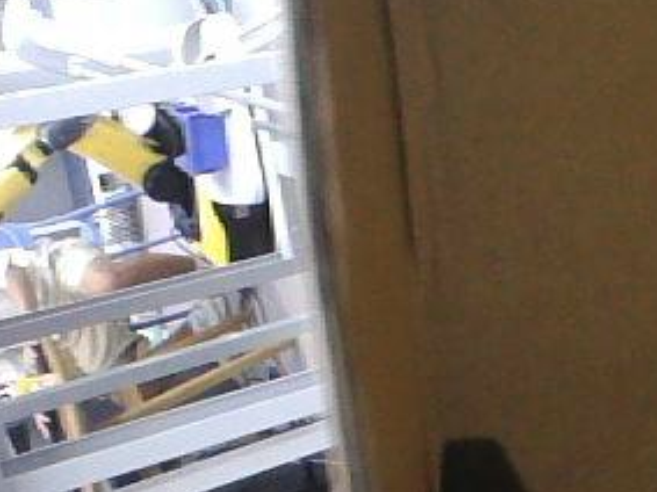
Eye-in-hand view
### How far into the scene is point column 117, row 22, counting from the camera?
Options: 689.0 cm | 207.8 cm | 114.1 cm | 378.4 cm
378.4 cm

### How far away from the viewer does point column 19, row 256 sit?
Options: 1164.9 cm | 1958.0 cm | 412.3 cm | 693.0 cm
412.3 cm

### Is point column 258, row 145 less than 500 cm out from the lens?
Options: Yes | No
Yes

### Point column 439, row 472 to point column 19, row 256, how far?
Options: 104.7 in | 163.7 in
163.7 in

